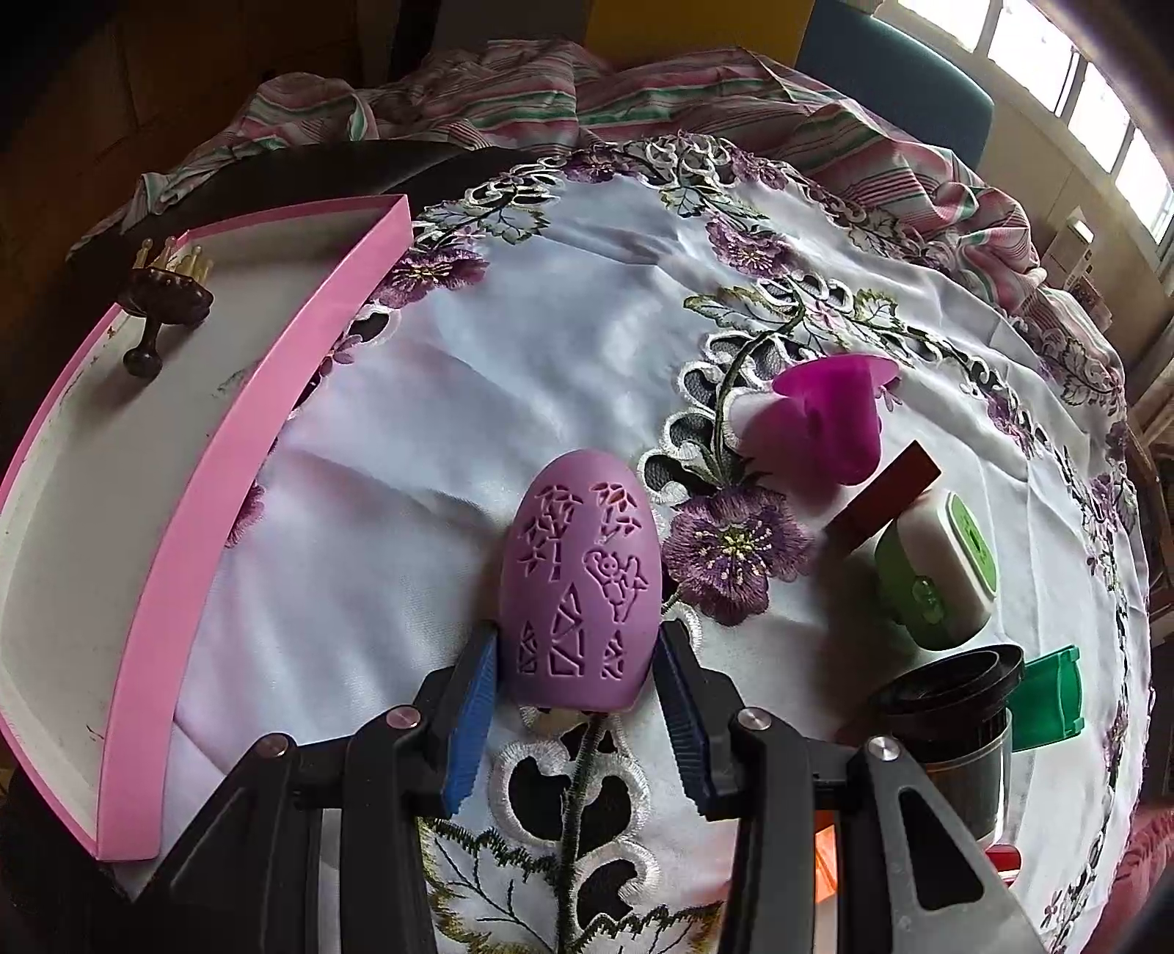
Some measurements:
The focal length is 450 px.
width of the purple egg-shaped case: 41mm
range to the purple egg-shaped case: 108mm
